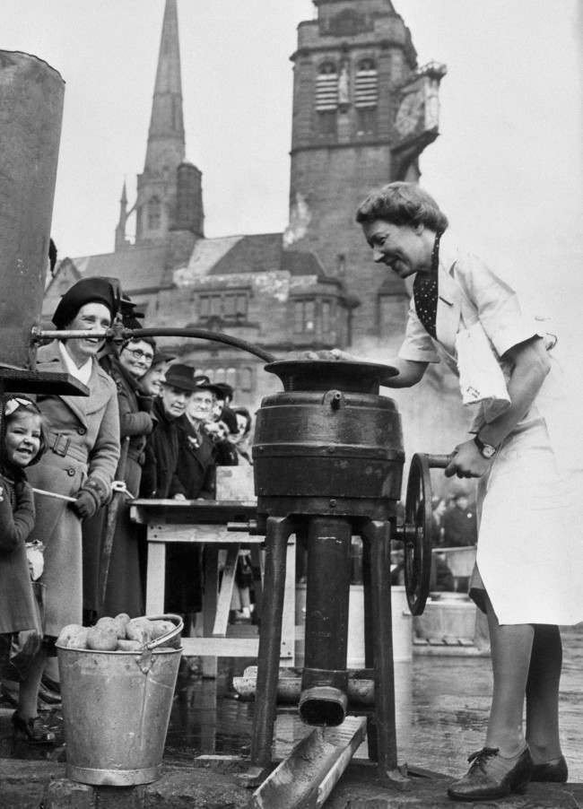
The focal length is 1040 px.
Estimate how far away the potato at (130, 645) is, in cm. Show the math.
Endpoints: (118, 645), (142, 647)
Actual size ≈ 6.8 cm
Apparent size = √((142 - 118)² + (647 - 645)²) = 24 px
Distance = focal length × actual size / apparent size = 1040 × 6.8 / 24 = 294.7 cm
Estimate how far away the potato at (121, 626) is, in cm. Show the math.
Endpoints: (119, 614), (126, 638)
Actual size ≈ 7.4 cm
Apparent size = √((126 - 119)² + (638 - 614)²) = 25 px
Distance = focal length × actual size / apparent size = 1040 × 7.4 / 25 = 307.8 cm
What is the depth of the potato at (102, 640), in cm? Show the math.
Endpoints: (86, 639), (118, 639)
Actual size ≈ 8.8 cm
Apparent size = 118 - 86 = 32 px
Distance = focal length × actual size / apparent size = 1040 × 8.8 / 32 = 286.0 cm
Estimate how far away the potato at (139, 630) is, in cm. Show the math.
Endpoints: (142, 617), (142, 646)
Actual size ≈ 8.4 cm
Apparent size = 646 - 617 = 29 px
Distance = focal length × actual size / apparent size = 1040 × 8.4 / 29 = 301.2 cm
